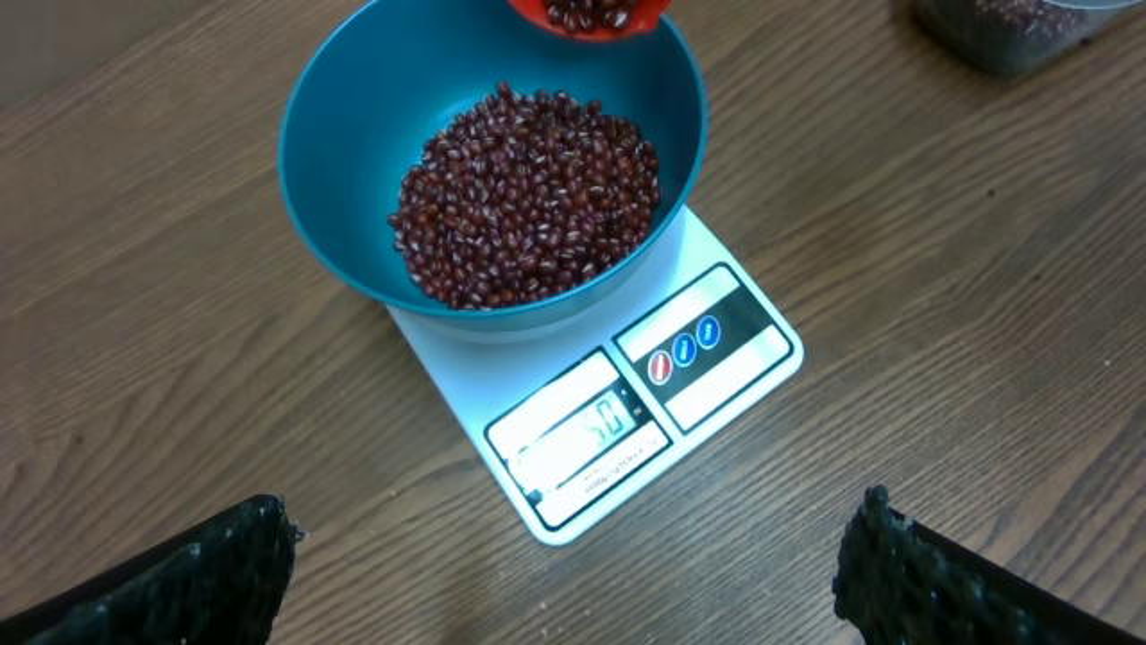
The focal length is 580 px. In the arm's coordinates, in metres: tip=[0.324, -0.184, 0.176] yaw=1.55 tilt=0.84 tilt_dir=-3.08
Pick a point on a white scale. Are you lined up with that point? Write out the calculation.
White scale: pixel (591, 430)
Where the gripper would land if lowered vertically: (603, 548)
Gap right in the picture ≈ -0.005 m
Gap up in the picture ≈ 0.049 m
Picture right, in the arm's axes = (cos(yaw), sin(yaw)) = (cos(1.55), sin(1.55)) = (0.021, 1.000)
Picture up, in the arm's axes = (-sin(yaw), cos(yaw)) = (-1.000, 0.021)
Move = gap right * picture right + gap up * picture up = -0.005 * (0.021, 1.000) + 0.049 * (-1.000, 0.021) = (-0.049, -0.004) m
New position = tip + move = (0.324, -0.184) + (-0.049, -0.004) = (0.275, -0.188) m
Distance to move = sqrt((-0.049)^2 + (-0.004)^2) = 0.049 m
Lined up (within 0.02 m)? 0.049 >= 0.02, so no
